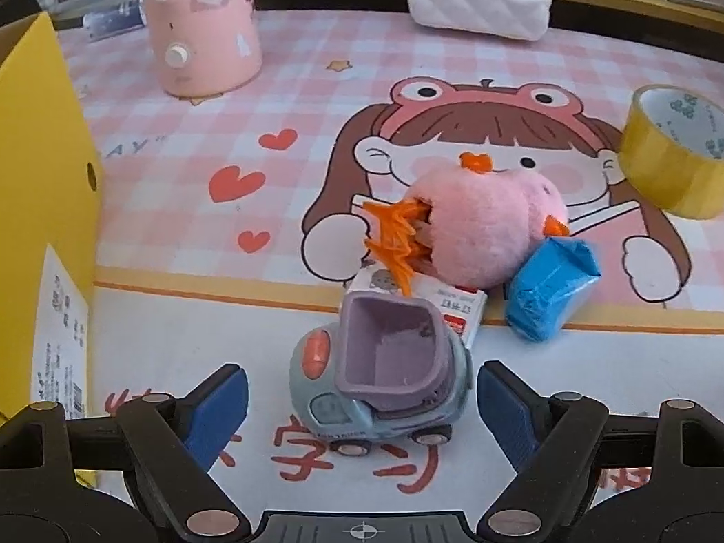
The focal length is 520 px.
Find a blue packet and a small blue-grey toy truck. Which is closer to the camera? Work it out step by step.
Blue packet: at (550, 287), depth ~ 18.8 cm
Small blue-grey toy truck: at (380, 380), depth ~ 15.3 cm
Comparison: 15.3 < 18.8
Closer: small blue-grey toy truck
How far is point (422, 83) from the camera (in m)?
0.358
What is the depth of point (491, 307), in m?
0.217
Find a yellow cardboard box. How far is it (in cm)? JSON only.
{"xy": [13, 213], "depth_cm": 15.6}
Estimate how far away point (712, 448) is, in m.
0.072
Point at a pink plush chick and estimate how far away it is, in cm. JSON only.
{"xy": [484, 224], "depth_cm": 19.4}
